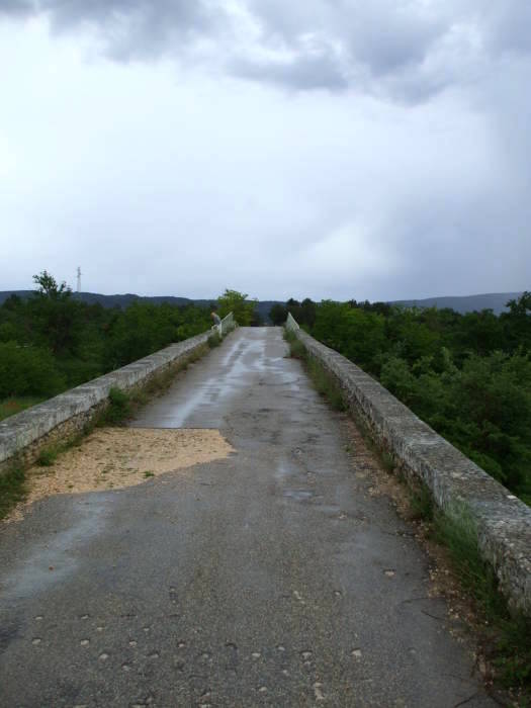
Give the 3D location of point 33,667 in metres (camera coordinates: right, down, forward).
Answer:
(-1.06, 1.44, 2.74)

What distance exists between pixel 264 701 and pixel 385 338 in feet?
87.8

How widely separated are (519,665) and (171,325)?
1597 inches

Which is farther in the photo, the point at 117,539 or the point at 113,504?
the point at 113,504

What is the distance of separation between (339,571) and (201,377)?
1051 centimetres

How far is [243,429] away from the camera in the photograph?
26.9ft

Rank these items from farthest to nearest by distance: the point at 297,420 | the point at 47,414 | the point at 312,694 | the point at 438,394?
1. the point at 438,394
2. the point at 297,420
3. the point at 47,414
4. the point at 312,694

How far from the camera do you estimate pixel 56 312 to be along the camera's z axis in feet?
157

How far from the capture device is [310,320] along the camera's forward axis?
75938 mm

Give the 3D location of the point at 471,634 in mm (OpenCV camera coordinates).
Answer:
(1048, 1426, 3027)

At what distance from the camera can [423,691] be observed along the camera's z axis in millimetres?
2607

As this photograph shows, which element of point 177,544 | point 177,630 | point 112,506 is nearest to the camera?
point 177,630

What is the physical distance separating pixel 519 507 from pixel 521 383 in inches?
348

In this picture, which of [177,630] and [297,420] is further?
[297,420]

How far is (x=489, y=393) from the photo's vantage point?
1030cm

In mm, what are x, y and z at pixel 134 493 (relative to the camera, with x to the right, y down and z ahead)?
(-1175, 1243, 5324)

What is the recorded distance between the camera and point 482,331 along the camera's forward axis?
4397cm

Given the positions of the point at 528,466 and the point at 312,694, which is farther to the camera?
the point at 528,466

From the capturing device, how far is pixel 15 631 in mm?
3037

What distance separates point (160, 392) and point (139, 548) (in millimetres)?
7461

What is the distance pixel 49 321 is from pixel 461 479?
157 ft

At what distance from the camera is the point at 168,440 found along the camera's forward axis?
7461 mm

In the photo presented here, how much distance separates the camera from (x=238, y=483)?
18.4 ft
